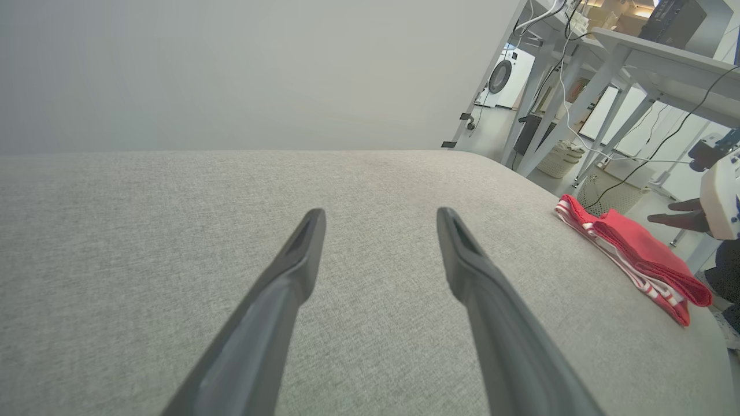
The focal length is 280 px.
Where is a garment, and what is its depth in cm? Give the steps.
Position in the image: (636, 254)
Opposite edges: (620, 268), (650, 234)
Apparent span = sqrt((650 - 620)^2 + (268 - 234)^2) = 45 px
Actual span: about 5.9 cm
Depth = focal length * actual span / apparent span = 280 * 5.9 / 45 = 36.7 cm
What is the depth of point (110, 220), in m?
0.173
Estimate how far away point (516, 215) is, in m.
0.368
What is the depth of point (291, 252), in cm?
8.4
